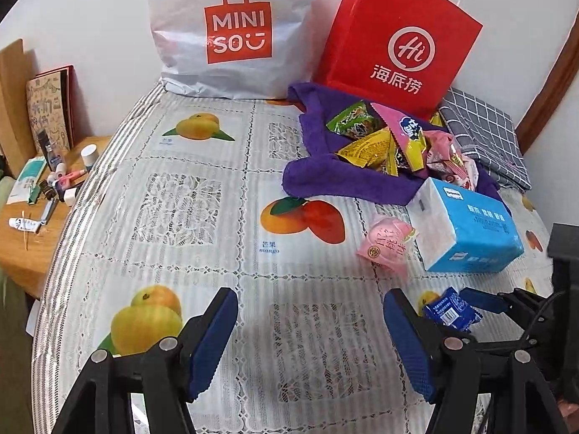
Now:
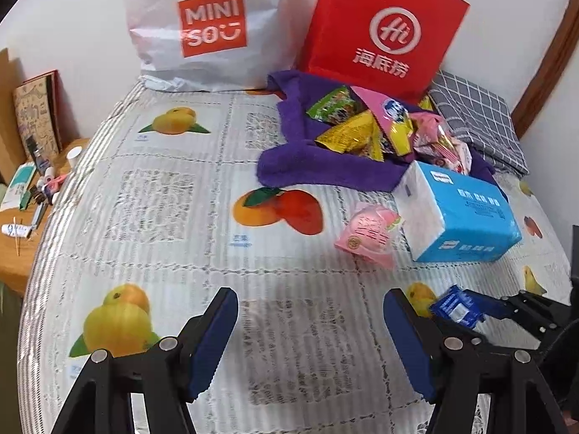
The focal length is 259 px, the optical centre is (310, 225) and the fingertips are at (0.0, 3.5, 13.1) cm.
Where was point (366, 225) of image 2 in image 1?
[385, 236]
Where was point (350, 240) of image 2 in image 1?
[371, 250]
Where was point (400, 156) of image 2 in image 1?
[414, 171]
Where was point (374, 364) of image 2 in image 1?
[392, 363]
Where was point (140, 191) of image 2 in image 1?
[167, 194]
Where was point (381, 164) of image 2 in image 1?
[396, 179]
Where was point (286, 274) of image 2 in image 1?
[312, 279]
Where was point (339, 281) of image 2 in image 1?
[359, 287]
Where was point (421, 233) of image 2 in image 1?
[434, 245]
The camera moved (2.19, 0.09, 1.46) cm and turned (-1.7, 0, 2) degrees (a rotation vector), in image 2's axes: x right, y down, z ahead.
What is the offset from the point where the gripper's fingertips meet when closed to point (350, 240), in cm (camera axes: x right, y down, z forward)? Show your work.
In image 1: (371, 250)
Lens distortion: small
Corrected for the turn = (371, 250) rotated by (1.7, 0, -2) degrees = (372, 240)
Shift in x = 372 − 350 = 22 px
Pixels from centre = 372 − 310 = 62 px
Depth = (focal length × move right − pixels from centre × move ahead) / shift = (259 × 2.19 − 62 × 1.46) / 22 = (567.21 − 90.52) / 22 = 476.69 / 22 = 21.7 cm
Right of the camera = (x − centre x) × depth / focal length = (350 − 310) × 21.7 / 259 = 3.4 cm
Down from the camera = (y − centre y) × depth / focal length = (240 − 225) × 21.7 / 259 = 1.3 cm
Offset = (right, down, depth) − fingertips = (3.4, 1.3, 21.7) − (0.0, 3.5, 13.1) = (3.4, -2.2, 8.6) cm
Would the fingertips close on that exact spot? no
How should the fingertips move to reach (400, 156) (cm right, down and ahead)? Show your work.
In image 1: (414, 171)
Lens distortion: too large to triangulate
Depth ≈ 31.7 cm
Right of the camera ≈ 11.9 cm
Down from the camera ≈ -9.1 cm
Offset = (right, down, depth) − fingertips = (11.9, -9.1, 31.7) − (0.0, 3.5, 13.1) = (11.9, -12.6, 18.6) cm
Would the fingertips close on that exact spot? no
